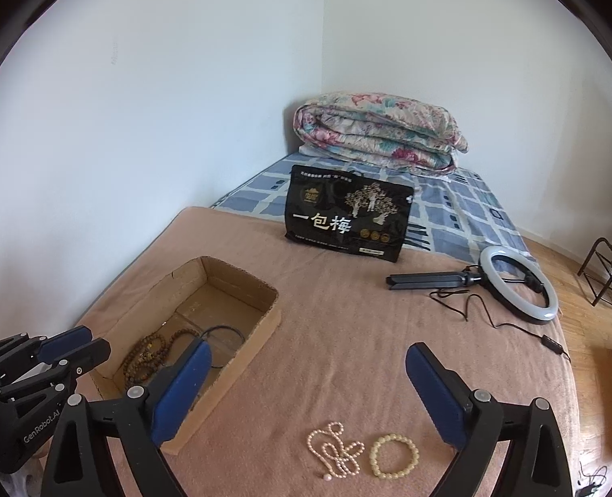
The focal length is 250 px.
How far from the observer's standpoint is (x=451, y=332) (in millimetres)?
337

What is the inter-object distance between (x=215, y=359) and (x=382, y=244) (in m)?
0.350

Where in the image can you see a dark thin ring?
(224, 337)

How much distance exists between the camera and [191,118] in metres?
0.531

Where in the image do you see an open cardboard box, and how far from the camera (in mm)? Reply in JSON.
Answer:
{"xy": [264, 325], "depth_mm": 295}

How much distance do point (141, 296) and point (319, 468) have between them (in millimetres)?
404

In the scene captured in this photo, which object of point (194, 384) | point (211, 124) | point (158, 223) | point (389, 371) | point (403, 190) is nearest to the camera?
point (194, 384)

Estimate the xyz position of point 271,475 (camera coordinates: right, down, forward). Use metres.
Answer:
(-0.038, 0.242, 0.181)

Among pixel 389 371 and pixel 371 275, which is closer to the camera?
pixel 389 371

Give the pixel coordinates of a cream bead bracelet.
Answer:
(393, 456)

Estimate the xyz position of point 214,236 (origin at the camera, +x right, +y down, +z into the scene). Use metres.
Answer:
(-0.203, -0.030, 0.526)

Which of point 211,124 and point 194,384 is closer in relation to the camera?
point 194,384

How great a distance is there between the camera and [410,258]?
1.580ft

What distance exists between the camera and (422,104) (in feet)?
2.674

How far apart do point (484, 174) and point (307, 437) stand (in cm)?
163.8

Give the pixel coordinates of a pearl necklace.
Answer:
[337,450]

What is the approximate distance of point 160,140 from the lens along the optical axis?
1.516 feet

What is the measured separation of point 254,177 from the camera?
0.871 meters

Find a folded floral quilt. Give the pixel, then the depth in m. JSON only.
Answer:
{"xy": [379, 132], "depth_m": 0.927}

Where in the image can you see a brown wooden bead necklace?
[147,353]

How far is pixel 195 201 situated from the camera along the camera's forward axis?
2.093 feet

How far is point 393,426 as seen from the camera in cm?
22.7

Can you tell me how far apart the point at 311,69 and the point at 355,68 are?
27.4 centimetres
